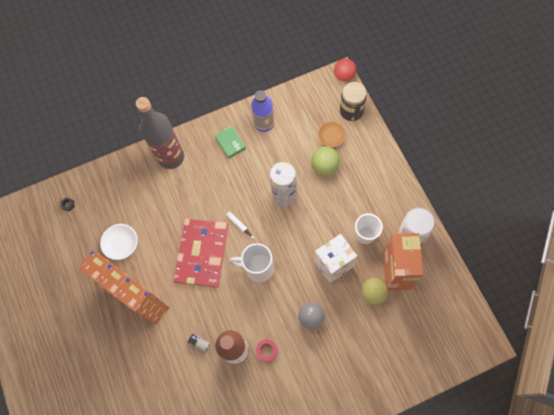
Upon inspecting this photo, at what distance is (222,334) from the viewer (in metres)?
1.339

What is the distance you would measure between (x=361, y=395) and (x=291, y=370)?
178 millimetres

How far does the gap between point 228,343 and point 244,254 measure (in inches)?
9.54

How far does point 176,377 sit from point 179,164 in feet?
1.852

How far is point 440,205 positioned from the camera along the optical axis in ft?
7.275

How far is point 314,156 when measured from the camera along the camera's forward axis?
1554mm

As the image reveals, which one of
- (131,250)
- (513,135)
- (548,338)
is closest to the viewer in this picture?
(548,338)

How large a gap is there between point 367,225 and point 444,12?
1402 millimetres

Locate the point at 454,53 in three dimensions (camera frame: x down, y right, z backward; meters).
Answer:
(-0.641, 0.741, -2.433)

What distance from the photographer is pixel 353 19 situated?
2512mm

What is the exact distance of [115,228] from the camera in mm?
1560

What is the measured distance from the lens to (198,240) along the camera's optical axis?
1541 mm

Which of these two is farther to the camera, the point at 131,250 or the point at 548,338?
the point at 131,250

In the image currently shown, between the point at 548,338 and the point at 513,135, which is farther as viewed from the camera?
the point at 513,135

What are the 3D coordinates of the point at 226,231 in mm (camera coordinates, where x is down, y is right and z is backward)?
(64, -133, -1545)

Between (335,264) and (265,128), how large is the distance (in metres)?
0.459

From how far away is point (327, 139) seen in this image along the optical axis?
1629mm

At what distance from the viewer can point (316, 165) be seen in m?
1.550

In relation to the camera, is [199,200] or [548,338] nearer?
[548,338]

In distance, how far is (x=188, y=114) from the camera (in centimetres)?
239.7

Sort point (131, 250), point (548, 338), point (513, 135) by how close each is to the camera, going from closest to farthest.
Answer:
point (548, 338) → point (131, 250) → point (513, 135)

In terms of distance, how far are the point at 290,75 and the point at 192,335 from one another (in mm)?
1337

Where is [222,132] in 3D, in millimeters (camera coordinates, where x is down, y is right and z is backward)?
(-207, -152, -1631)
